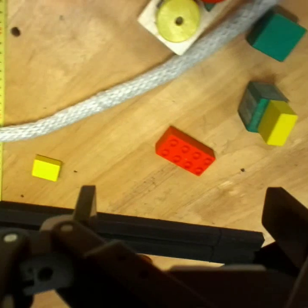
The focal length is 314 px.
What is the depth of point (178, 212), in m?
0.445
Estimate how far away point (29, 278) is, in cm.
11.1
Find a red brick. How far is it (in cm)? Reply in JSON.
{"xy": [185, 150], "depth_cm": 35.6}
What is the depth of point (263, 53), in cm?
30.7
